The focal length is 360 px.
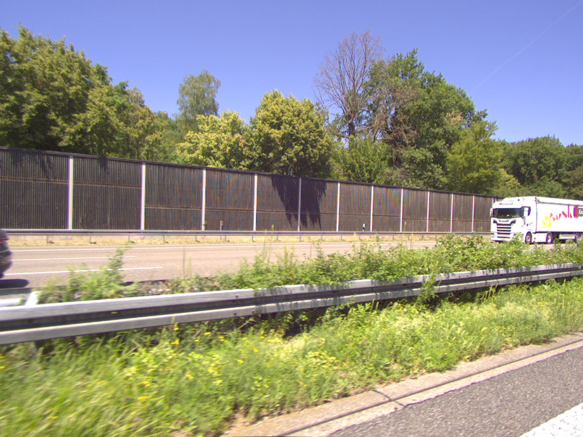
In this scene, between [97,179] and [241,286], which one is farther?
[97,179]

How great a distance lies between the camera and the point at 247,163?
94.3 feet

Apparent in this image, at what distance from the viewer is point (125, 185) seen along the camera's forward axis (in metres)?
21.7

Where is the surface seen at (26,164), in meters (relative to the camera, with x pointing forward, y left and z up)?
(18.91, 14.48, 2.83)

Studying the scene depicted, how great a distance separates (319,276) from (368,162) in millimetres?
31036

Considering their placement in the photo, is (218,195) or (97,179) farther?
(218,195)

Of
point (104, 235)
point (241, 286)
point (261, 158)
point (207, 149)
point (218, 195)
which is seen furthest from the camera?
point (261, 158)

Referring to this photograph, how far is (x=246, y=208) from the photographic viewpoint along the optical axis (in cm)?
2642

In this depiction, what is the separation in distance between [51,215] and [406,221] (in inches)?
1179

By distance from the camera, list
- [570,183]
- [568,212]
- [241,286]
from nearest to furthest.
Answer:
[241,286] < [568,212] < [570,183]

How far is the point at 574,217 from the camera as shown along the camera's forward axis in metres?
36.3

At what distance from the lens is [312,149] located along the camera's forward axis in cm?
2758

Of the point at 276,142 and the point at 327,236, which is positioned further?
the point at 327,236

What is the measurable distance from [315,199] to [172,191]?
11.8 m

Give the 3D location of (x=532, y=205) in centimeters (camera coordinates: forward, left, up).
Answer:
(3120, -2021, 105)

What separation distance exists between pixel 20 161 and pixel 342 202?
75.4 feet

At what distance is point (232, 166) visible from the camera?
27504 millimetres

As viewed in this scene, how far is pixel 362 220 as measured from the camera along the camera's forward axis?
108ft

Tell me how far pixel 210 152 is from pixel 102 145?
7662 mm

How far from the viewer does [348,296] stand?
4745mm

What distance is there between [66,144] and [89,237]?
18.8 meters

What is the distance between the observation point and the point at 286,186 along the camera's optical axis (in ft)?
92.6

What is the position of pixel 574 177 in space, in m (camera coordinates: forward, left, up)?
(68.34, -51.49, 7.17)
